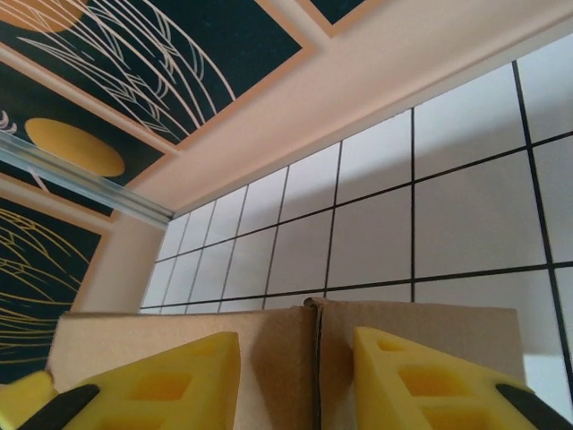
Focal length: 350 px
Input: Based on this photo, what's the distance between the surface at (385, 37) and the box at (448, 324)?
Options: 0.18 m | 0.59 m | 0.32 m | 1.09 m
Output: 0.32 m
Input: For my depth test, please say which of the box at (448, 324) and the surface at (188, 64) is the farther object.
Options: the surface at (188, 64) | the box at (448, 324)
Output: the surface at (188, 64)
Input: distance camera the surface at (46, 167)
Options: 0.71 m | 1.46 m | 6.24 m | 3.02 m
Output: 0.71 m
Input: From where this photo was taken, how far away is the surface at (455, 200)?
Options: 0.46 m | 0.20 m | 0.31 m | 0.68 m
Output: 0.31 m
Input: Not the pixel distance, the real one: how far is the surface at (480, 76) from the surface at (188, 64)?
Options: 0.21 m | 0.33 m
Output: 0.33 m
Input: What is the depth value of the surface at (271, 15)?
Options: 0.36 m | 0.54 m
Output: 0.36 m
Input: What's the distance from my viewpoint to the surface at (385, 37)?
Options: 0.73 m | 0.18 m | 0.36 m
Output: 0.36 m
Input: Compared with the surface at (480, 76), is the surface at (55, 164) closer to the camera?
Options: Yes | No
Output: No
